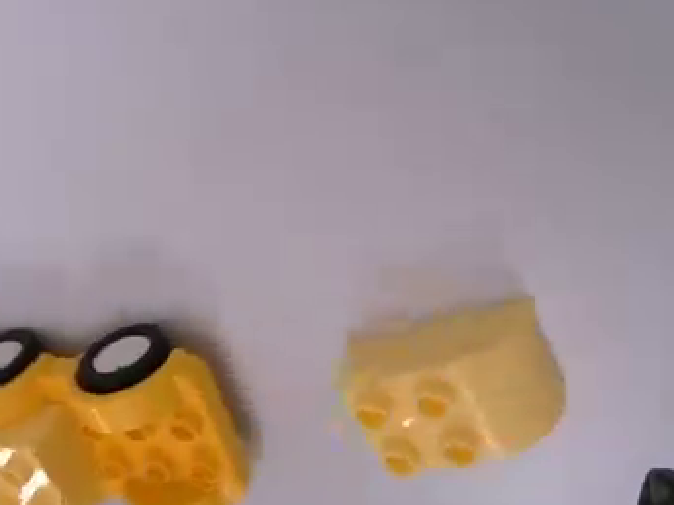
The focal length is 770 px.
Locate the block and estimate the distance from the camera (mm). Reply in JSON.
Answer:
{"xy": [451, 386], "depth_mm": 181}

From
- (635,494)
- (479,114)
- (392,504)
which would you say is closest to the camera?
(479,114)

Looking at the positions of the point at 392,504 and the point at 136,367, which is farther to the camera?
the point at 392,504

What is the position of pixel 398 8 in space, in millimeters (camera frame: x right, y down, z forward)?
(12, -49, 156)

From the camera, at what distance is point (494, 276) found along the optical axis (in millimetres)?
185

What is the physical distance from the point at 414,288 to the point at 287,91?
5.8 cm

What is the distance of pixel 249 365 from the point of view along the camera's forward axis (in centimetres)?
21.9

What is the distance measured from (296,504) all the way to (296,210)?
0.108m

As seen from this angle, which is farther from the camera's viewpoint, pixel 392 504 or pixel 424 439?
pixel 392 504

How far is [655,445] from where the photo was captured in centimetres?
20.0

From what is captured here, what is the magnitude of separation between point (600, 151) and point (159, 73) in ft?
0.323

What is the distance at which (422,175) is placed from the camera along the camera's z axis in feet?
0.574

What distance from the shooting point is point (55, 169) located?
198 mm

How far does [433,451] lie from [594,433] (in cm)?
4.2

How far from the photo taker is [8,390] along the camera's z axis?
8.47 inches

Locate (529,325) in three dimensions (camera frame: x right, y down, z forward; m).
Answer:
(0.045, 0.017, 0.188)

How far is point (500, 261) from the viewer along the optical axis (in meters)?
0.182

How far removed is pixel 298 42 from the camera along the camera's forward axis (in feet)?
0.541
